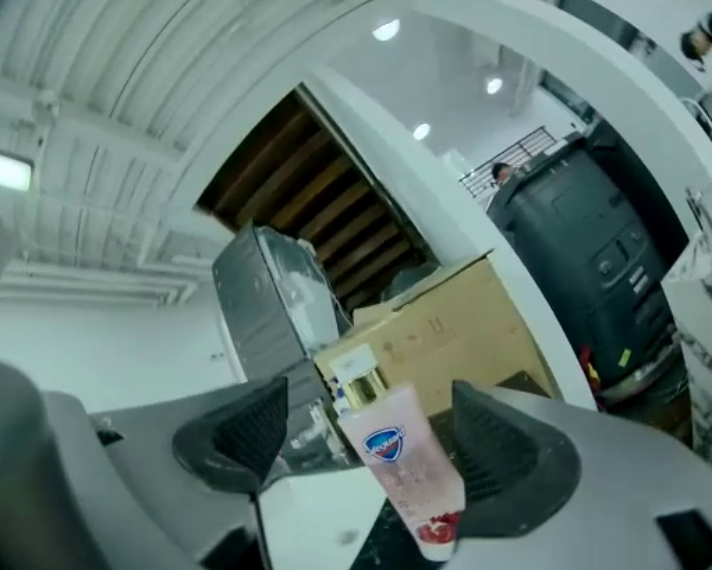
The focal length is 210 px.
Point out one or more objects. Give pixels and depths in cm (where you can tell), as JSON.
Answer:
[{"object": "white basin", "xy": [307, 530]}, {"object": "soap bottle", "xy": [404, 463]}, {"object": "black marble counter", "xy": [362, 566]}, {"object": "cardboard box", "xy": [442, 329], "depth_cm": 41.3}]

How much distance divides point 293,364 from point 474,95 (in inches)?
167.24

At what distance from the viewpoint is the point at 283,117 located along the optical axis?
51.64 inches

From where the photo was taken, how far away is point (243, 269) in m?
1.091

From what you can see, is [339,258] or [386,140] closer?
[386,140]

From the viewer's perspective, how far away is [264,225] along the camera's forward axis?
1184 mm

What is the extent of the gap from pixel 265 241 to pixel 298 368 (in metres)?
0.692

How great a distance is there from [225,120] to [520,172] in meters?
1.645

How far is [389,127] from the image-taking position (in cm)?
73.8

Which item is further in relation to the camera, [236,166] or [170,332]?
[170,332]

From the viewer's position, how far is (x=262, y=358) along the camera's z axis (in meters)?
0.999

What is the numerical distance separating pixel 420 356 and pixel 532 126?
242.64 inches

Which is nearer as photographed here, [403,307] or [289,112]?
[403,307]

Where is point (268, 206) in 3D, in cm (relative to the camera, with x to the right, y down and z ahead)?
(-80.2, -70.4, 177.0)

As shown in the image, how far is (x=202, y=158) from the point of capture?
3.764 feet

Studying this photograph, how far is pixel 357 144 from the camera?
5.050 ft

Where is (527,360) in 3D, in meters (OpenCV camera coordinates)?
(0.362, 0.163, 0.357)

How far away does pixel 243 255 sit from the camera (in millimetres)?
1101
